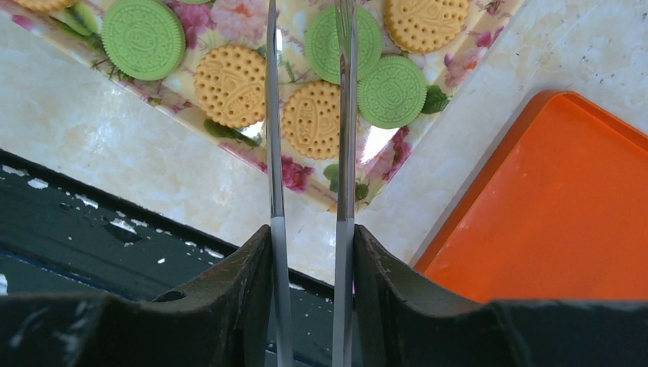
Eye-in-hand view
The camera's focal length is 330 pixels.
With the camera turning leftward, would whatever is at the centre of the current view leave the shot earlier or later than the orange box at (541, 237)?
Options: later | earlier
later

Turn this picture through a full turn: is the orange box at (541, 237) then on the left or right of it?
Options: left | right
right

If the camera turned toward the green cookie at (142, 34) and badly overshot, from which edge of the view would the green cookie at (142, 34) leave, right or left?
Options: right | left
right

